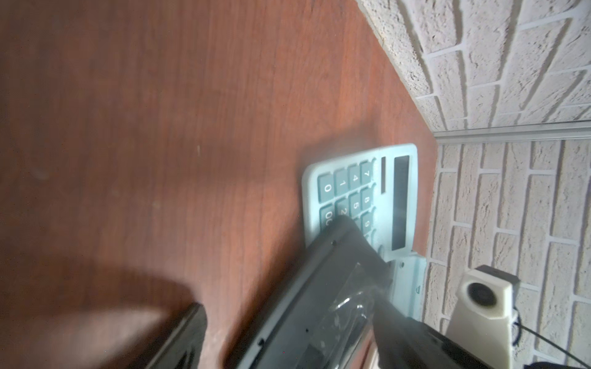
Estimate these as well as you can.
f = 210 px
> hmm, the blue calculator at [364, 185]... left of my hand or right?
right
> How far should I advance the hand so its fingertips are level with the blue calculator at [364, 185]? I need it in mm.
105 mm
> Measure how far the blue calculator at [364, 185] sits above or below the gripper's centerline in the wrist view. I need it in mm.
up: 8 mm
